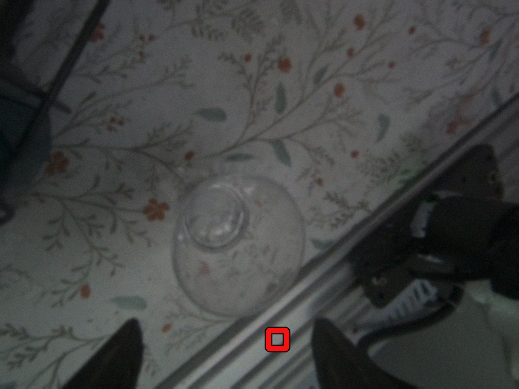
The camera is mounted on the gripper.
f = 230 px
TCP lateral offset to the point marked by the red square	right by 1.9 inches
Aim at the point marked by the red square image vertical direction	down
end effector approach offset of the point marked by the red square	3.3 inches
